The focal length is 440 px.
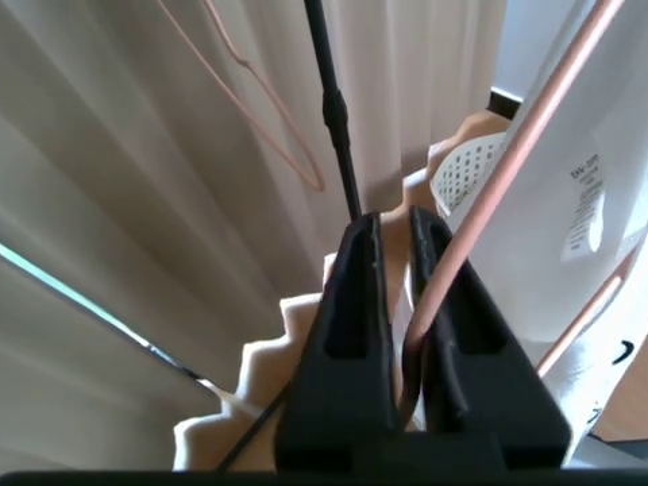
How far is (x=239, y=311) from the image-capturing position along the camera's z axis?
1135 millimetres

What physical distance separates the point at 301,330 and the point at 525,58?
1.147m

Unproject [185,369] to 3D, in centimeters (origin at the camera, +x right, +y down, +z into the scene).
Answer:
(-31.4, 28.9, 103.2)

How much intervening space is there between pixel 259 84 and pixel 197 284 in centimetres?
44.0

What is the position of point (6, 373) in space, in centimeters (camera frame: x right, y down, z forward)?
(-47.0, 19.4, 69.0)

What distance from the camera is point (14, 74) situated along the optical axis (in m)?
0.516

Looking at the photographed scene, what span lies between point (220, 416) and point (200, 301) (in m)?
0.387

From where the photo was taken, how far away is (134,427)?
99.9 cm

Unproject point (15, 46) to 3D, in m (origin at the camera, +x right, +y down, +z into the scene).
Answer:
(-0.333, -0.213, 0.503)

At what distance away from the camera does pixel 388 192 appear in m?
1.349

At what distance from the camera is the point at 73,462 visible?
873 millimetres

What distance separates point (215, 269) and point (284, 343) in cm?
41.1

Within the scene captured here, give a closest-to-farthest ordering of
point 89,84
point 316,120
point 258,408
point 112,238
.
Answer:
point 89,84
point 112,238
point 316,120
point 258,408

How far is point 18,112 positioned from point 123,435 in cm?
71.7

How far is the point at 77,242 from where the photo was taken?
672 millimetres

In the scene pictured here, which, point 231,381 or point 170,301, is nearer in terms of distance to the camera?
point 170,301

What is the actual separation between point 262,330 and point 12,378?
0.637 meters

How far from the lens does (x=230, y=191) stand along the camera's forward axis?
0.878 m

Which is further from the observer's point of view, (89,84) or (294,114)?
(294,114)

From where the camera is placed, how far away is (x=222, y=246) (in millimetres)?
943

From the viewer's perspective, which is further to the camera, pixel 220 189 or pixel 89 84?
pixel 220 189

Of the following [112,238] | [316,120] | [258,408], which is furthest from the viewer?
[258,408]

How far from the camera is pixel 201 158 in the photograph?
787 millimetres
